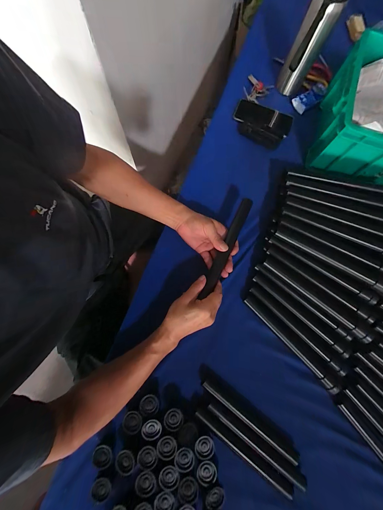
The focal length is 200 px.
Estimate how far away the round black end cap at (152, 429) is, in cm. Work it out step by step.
Edge pixels: (151, 419), (151, 441)
Real size ≈ 4.0 cm
Apparent size = 441 − 419 = 22 px
Distance from the camera = focal length × real size ÷ apparent size = 200 × 4.0 ÷ 22 = 36.4 cm
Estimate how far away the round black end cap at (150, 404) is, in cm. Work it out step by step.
Edge pixels: (149, 394), (149, 416)
Real size ≈ 4.2 cm
Apparent size = 416 − 394 = 22 px
Distance from the camera = focal length × real size ÷ apparent size = 200 × 4.2 ÷ 22 = 38.2 cm
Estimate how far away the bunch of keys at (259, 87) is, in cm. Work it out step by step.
Edge pixels: (248, 75), (273, 88)
Real size ≈ 8.3 cm
Apparent size = √((273 − 248)² + (88 − 75)²) = 28 px
Distance from the camera = focal length × real size ÷ apparent size = 200 × 8.3 ÷ 28 = 59.3 cm
